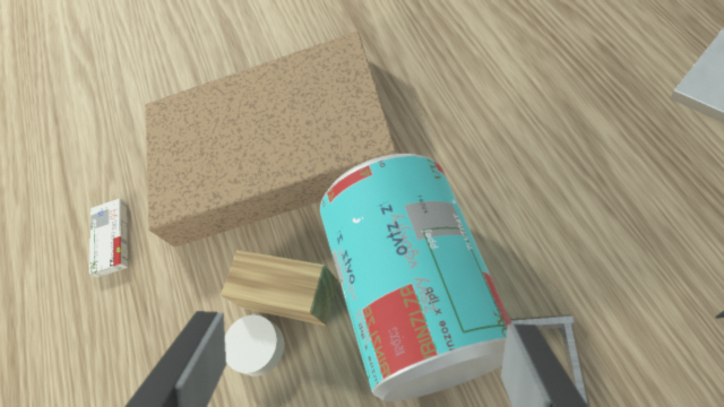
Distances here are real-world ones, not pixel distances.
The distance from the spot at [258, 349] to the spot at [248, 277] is 42 millimeters.
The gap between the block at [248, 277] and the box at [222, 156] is 32 millimeters.
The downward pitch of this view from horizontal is 61 degrees.
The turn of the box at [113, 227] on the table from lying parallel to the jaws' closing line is 74 degrees.
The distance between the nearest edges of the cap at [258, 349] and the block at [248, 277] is 4 millimeters.
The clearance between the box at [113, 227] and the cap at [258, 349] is 101 millimeters.
